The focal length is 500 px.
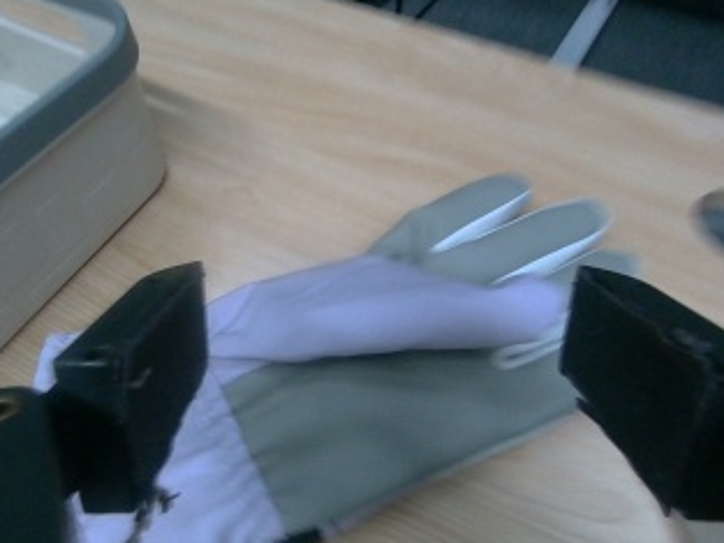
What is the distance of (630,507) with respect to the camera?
0.637 feet

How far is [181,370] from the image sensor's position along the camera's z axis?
8.2 cm

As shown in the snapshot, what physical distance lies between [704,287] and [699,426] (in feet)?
0.71

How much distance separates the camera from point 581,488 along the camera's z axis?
0.646ft

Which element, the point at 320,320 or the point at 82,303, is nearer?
the point at 320,320

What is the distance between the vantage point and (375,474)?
17.1 centimetres

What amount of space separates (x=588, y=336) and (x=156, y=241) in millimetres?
220

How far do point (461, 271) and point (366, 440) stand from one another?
0.275 ft

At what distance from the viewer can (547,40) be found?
4.612ft

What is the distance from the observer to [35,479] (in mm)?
50

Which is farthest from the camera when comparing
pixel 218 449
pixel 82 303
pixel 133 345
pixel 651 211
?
pixel 651 211

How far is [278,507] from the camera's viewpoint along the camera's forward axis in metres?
0.16

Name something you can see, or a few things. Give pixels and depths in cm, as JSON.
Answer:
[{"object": "grey-rimmed plastic bin", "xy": [19, 144], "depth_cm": 17.4}]

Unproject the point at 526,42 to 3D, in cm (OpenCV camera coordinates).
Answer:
(44.7, -62.8, 139.9)

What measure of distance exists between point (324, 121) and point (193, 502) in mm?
223

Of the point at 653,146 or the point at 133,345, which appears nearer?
the point at 133,345

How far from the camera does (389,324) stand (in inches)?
6.99

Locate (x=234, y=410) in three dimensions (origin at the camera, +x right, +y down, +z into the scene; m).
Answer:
(-0.045, 0.049, 0.175)
